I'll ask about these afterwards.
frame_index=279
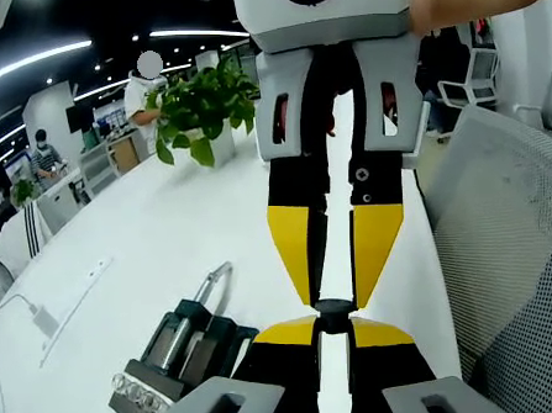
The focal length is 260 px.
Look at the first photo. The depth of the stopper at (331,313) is 0.11 metres.
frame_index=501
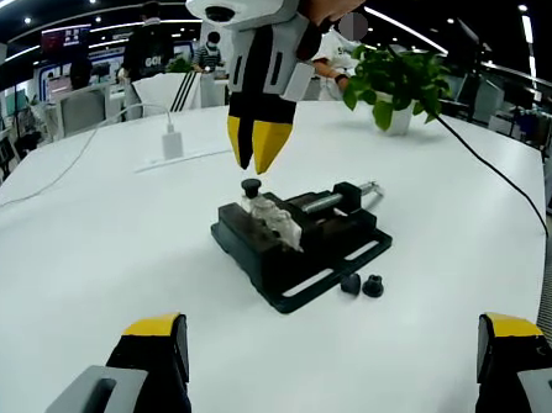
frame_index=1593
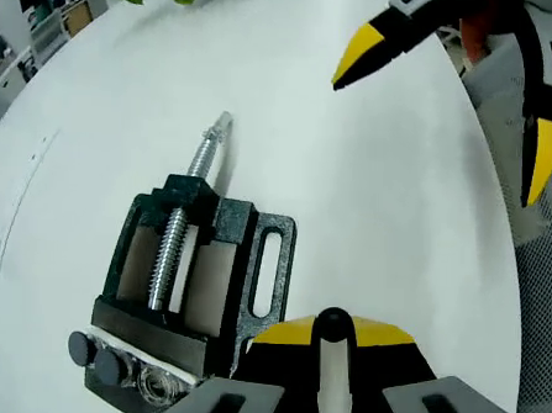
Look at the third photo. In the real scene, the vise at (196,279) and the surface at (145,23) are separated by 0.64 metres, point to point.
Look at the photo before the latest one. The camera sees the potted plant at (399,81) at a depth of 0.62 metres.
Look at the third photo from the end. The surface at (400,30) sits 0.09 metres from the camera.
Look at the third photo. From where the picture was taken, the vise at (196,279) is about 0.14 metres away.
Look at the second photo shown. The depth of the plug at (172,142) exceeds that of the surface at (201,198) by 0.11 metres.
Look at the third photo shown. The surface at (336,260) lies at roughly 0.16 metres from the camera.
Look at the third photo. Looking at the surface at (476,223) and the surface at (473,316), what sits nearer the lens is the surface at (473,316).
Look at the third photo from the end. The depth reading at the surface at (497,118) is 0.21 metres.
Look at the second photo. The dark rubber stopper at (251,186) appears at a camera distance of 0.23 metres.
